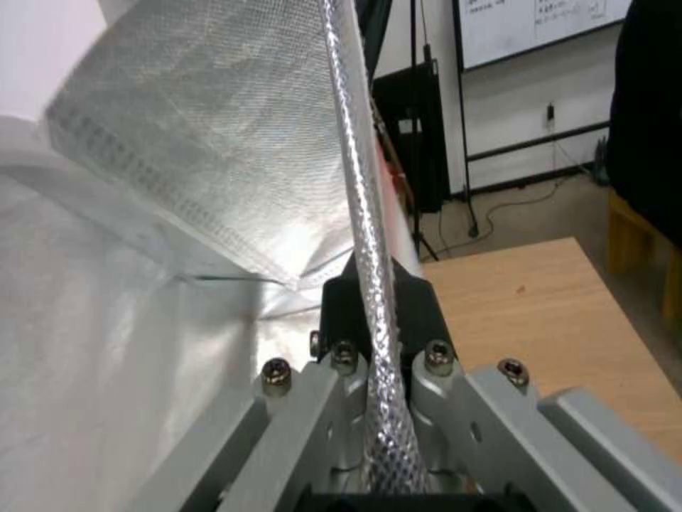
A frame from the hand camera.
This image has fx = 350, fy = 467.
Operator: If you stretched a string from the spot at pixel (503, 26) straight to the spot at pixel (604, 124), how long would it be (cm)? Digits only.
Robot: 96.6
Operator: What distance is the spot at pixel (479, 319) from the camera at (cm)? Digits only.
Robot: 56.4
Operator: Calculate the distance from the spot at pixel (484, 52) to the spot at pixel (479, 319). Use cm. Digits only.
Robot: 198.2
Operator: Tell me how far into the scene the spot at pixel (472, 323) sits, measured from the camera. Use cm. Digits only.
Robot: 56.3
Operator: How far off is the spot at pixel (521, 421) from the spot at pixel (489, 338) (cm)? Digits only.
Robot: 49.9
